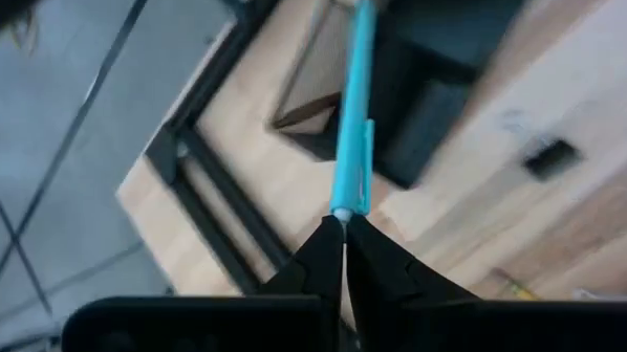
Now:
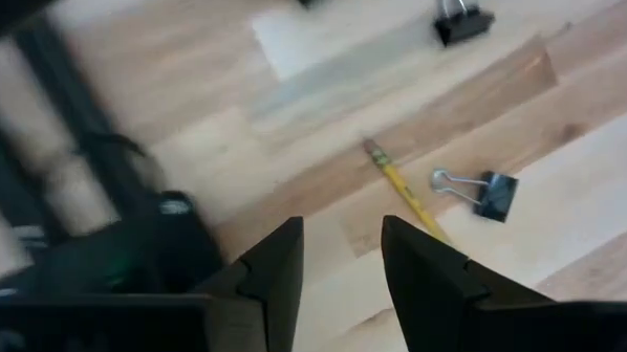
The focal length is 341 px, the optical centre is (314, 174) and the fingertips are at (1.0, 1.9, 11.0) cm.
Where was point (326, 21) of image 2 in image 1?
[431, 189]
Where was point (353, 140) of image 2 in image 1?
[482, 273]
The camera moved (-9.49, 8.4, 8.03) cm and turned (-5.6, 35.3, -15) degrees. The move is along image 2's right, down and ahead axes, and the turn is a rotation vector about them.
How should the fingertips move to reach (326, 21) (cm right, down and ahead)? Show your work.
In image 1: (431, 189)
Lens distortion: small
Without the rotation = (431, 189) rotated by (5.6, -35.3, 15) degrees = (213, 156)
Parallax in y = 156 - 21 = 135 px
Pixels from centre = 156 - 174 = -18 px
Depth = (focal length * move down - pixels from centre * move ahead) / parallax = (341 * 8.4 - (-18) * 8.03) / 135 = (2864.4 - (-144.54)) / 135 = 3008.94 / 135 = 22.3 cm
Right of the camera = (x - centre x) * depth / focal length = (326 - 314) * 22.3 / 341 = 0.8 cm
Down from the camera = (y - centre y) * depth / focal length = (21 - 174) * 22.3 / 341 = -10.0 cm
From the fingertips = (right, down, depth) - fingertips = (0.8, -10.0, 22.3) - (1.0, 1.9, 11.0) = (-0.2, -11.9, 11.3) cm
Is that point where the fingertips would close? no
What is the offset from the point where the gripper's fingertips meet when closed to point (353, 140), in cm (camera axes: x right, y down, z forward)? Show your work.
In image 1: (482, 273)
Lens distortion: small
Without the rotation = (482, 273) rotated by (5.6, -35.3, 15) degrees = (237, 241)
Parallax in x = 237 - 353 = -116 px
Pixels from centre = 237 - 314 = -77 px
Depth = (focal length * move right - pixels from centre * move ahead) / parallax = (341 * (-9.49) - (-77) * 8.03) / (-116) = (-3236.09 - (-618.31)) / (-116) = -2617.78 / (-116) = 22.6 cm
Right of the camera = (x - centre x) * depth / focal length = (353 - 314) * 22.6 / 341 = 2.6 cm
Down from the camera = (y - centre y) * depth / focal length = (140 - 174) * 22.6 / 341 = -2.3 cm
From the fingertips = (right, down, depth) - fingertips = (2.6, -2.3, 22.6) - (1.0, 1.9, 11.0) = (1.6, -4.2, 11.6) cm
Is that point where the fingertips would close? no
